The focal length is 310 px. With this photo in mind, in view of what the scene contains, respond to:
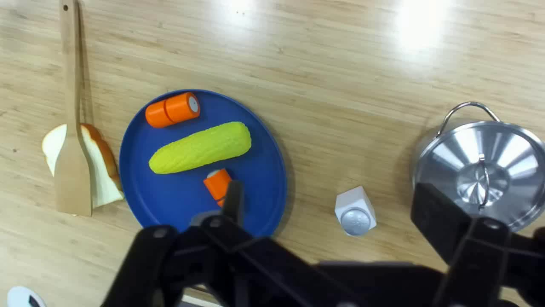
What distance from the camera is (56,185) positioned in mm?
454

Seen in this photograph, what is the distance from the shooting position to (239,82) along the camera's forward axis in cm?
39.6

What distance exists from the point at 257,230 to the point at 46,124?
36.2 centimetres

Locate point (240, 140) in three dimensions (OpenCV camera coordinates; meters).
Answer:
(-0.039, -0.019, 0.379)

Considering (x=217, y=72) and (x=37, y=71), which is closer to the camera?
(x=217, y=72)

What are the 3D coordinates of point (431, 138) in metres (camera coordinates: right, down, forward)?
(0.176, -0.019, 0.345)

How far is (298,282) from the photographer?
0.259 feet

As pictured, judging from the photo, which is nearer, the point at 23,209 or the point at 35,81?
the point at 35,81

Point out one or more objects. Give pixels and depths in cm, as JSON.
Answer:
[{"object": "white shaker", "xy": [355, 211], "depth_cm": 34.1}, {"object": "blue plate", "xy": [268, 183], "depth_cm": 42.2}, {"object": "lidded pot", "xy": [481, 166], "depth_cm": 31.1}, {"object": "wooden spatula", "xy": [73, 175], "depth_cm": 44.7}]

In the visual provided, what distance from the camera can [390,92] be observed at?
360 millimetres

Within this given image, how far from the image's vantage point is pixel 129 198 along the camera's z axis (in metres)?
0.463

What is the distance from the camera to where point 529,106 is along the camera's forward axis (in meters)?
0.334

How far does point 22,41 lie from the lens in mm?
451

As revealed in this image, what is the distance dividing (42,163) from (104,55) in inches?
8.54

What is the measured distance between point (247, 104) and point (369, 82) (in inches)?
5.95

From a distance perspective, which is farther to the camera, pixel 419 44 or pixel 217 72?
pixel 217 72

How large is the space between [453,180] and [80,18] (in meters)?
0.502

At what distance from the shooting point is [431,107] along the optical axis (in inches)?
13.97
